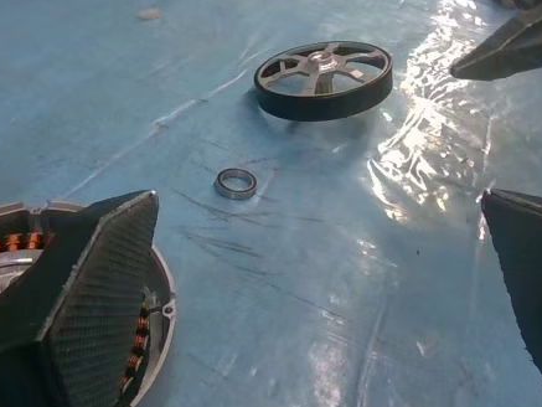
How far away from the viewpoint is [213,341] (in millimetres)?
172

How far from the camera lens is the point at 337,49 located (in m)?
0.30

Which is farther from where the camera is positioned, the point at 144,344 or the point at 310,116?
the point at 310,116

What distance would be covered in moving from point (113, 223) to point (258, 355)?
10.3cm

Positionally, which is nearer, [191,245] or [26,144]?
[191,245]

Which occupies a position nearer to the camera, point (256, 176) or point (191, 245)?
point (191, 245)

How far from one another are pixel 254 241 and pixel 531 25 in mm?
139

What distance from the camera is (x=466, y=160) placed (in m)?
0.28

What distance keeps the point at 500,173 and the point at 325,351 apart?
0.17 metres

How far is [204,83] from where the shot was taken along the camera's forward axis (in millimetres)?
304

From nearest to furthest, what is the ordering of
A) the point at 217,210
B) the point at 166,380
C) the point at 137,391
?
the point at 137,391 → the point at 166,380 → the point at 217,210

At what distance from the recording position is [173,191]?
8.89 inches

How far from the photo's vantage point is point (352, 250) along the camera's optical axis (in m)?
0.21

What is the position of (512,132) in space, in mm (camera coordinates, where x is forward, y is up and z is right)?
(312, 46, 156)

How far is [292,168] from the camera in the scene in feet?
0.82

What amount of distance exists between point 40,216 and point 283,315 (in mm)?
92

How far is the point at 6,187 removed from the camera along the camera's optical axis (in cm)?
21.3

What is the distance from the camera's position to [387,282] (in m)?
0.21

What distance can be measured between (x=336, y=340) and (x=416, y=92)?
0.701 feet

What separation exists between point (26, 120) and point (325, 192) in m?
0.16

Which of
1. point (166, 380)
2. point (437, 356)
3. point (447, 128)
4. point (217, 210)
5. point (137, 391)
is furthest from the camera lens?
point (447, 128)

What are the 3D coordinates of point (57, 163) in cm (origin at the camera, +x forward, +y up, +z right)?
(23.1, 1.9, -10.1)

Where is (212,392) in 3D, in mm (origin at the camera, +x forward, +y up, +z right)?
(159, -60, -18)
